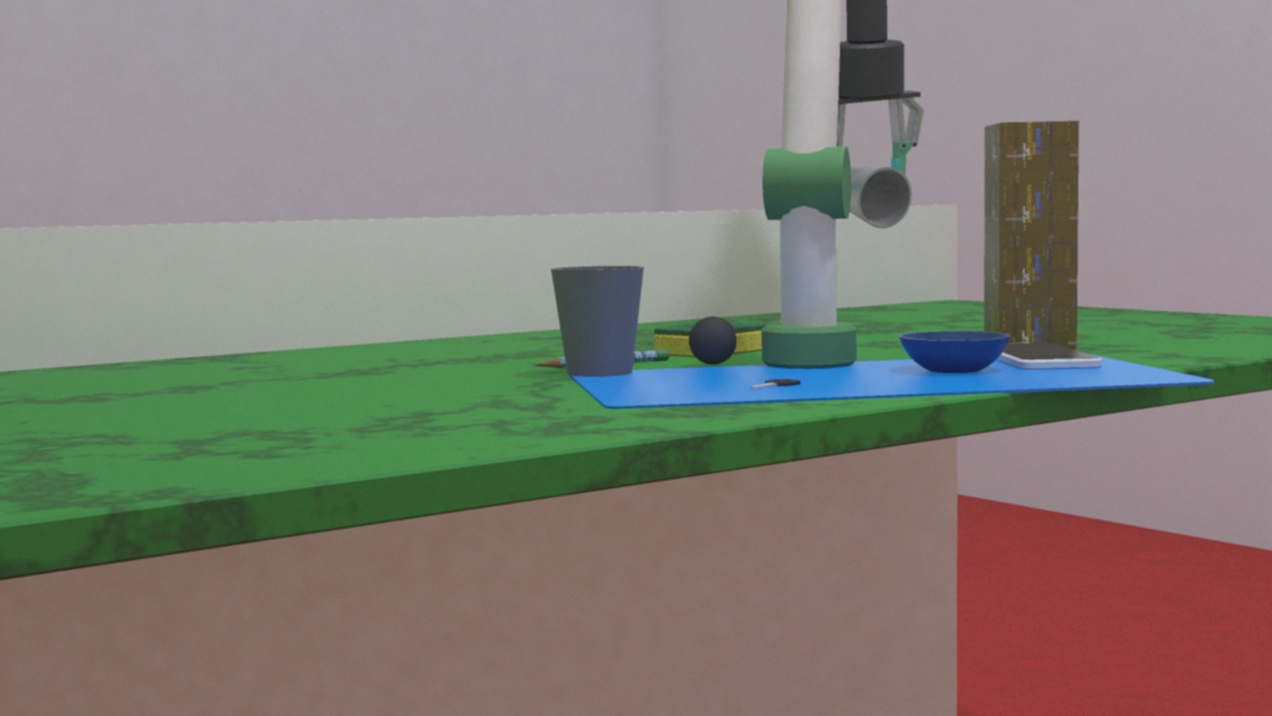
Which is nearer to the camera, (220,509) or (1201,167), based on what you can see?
(220,509)

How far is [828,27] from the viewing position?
133.1 centimetres

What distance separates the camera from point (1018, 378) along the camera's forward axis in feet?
3.974

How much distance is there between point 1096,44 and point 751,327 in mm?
2637

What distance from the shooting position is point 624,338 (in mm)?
1282

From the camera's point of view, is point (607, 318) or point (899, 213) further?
point (899, 213)

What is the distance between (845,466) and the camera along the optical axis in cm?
208.6

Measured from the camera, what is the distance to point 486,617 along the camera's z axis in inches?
69.85

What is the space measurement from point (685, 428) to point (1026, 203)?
584 millimetres

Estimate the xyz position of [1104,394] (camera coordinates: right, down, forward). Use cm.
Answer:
(36.7, 2.9, 120.6)

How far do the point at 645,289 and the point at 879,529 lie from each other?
1.730ft

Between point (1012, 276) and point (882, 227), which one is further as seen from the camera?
point (882, 227)

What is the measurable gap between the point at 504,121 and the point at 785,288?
3.595 meters

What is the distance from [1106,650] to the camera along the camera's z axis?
278.0 cm

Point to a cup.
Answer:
(598, 317)

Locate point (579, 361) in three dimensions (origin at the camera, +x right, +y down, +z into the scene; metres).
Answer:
(-0.047, 0.003, 1.282)

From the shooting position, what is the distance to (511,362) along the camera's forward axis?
4.690 ft

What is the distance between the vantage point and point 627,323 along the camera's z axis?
4.202 ft
